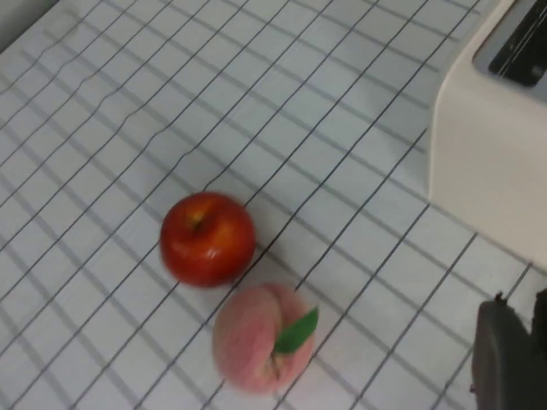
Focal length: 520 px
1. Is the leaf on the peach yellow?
No, it's green.
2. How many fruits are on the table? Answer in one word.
Two
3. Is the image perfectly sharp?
No, it's slightly blurry.
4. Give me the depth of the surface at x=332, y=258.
about 0.468 m
